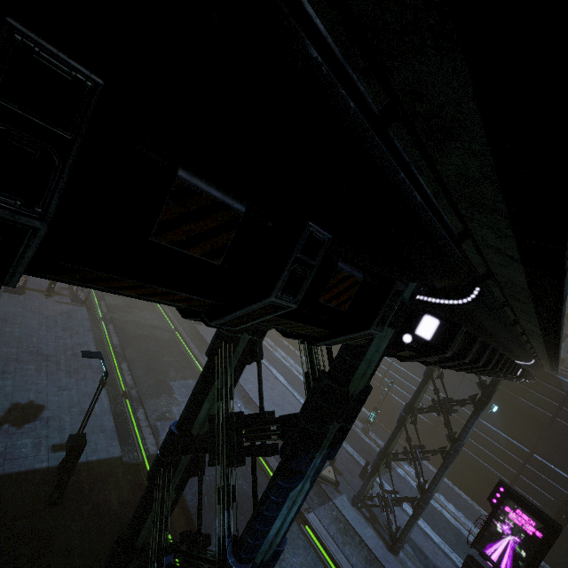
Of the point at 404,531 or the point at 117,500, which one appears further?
the point at 404,531

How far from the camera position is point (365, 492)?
632 inches

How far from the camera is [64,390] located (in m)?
14.2

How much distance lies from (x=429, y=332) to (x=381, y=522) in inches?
687

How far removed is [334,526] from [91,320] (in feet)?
72.8

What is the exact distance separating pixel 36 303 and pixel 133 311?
929 centimetres

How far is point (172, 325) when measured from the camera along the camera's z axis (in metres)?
29.7

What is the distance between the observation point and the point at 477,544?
42.4ft

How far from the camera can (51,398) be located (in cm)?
1346

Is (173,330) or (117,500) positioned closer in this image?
(117,500)

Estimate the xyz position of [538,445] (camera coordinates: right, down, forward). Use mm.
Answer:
(19025, 12053, 21250)

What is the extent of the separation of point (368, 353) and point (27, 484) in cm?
1301

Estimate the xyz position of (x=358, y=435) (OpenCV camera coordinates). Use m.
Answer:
(6.31, 12.88, 24.17)

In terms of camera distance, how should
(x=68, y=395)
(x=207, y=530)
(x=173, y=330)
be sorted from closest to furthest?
1. (x=207, y=530)
2. (x=68, y=395)
3. (x=173, y=330)

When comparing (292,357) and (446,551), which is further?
(292,357)

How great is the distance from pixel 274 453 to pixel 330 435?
60.7 inches

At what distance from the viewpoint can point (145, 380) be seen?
1966 centimetres

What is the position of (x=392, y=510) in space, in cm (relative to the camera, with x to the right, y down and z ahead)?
(561, 1170, 1465)

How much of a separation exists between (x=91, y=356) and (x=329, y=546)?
1378 centimetres

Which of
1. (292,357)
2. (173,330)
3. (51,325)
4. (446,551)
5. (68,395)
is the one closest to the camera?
(68,395)

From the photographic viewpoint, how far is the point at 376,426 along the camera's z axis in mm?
27641

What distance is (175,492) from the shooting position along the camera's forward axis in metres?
6.46

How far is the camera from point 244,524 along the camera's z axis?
13.2 m
